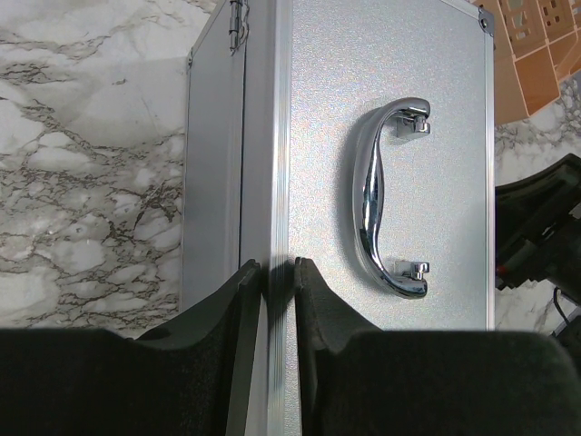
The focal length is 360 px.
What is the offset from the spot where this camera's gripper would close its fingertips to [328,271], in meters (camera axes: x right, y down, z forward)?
(0.022, 0.003, 0.009)

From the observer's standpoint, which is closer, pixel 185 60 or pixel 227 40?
pixel 227 40

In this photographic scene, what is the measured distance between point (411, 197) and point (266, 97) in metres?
0.090

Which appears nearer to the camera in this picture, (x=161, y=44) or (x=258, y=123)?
(x=258, y=123)

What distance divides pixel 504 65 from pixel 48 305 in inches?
18.46

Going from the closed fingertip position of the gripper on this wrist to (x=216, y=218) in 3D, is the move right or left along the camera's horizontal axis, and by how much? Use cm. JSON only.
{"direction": "left", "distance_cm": 3.7}

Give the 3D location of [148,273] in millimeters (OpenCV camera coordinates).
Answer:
(-110, 39, 268)

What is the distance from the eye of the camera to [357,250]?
0.547 ft

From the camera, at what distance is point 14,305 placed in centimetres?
22.7

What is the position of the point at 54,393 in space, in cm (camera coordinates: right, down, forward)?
(-2.0, 1.4, 3.0)

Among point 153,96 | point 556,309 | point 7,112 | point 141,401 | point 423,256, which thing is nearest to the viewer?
point 141,401

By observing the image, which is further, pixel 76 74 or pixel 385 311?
pixel 76 74

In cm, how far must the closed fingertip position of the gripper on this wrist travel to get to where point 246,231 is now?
2.7

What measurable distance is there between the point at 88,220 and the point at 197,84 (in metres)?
0.124

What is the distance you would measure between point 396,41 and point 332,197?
92 mm

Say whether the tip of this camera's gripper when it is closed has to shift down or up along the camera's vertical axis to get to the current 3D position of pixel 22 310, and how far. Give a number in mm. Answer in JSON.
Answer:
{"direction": "down", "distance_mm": 38}

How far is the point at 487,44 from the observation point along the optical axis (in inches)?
8.63

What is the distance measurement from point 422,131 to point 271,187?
8.6 centimetres

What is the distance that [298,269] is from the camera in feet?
0.424

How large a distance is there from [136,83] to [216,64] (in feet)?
0.287

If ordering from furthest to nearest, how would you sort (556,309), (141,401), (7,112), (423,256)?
1. (556,309)
2. (7,112)
3. (423,256)
4. (141,401)

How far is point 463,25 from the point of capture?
0.684 ft

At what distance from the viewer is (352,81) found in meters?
0.167

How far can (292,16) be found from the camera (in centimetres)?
15.3

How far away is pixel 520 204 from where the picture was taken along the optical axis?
0.254 meters

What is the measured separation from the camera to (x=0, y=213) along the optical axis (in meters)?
0.225

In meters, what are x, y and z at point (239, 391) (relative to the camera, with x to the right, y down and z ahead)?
(-0.014, 0.042, 0.089)
